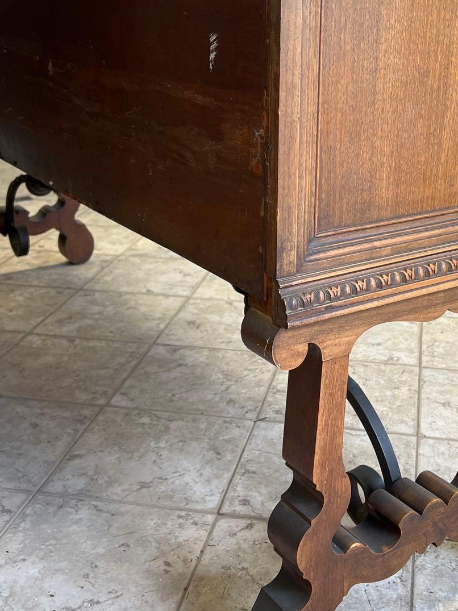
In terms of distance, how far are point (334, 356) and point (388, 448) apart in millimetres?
309

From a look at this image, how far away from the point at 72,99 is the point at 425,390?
3.62 ft

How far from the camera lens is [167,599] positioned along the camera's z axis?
4.34 feet

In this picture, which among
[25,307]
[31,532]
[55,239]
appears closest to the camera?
[31,532]

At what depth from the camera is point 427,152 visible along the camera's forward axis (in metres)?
0.99

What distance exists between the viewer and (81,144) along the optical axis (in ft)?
4.24

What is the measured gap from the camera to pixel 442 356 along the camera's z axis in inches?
84.7

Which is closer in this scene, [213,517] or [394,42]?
[394,42]

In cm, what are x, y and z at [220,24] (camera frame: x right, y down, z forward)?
(-1, -30, 89)

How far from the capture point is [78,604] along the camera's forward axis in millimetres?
1323

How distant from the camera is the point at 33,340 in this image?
2293 millimetres

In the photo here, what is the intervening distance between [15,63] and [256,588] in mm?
965

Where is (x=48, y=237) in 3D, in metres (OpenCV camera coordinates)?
(-0.68, -0.26, 3.21)

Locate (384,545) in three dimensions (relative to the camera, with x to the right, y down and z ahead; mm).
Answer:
(213, 326, 1172)

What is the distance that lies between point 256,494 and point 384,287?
28.7 inches

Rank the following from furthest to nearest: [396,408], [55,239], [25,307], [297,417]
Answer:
[55,239] > [25,307] > [396,408] > [297,417]

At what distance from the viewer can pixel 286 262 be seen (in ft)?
2.96

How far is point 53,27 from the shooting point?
4.22 ft

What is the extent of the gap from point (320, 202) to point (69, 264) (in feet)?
6.81

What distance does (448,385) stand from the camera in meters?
1.99

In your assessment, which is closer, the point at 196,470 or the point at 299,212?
the point at 299,212

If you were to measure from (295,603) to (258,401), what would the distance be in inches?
33.3

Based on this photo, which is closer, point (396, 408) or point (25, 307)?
point (396, 408)
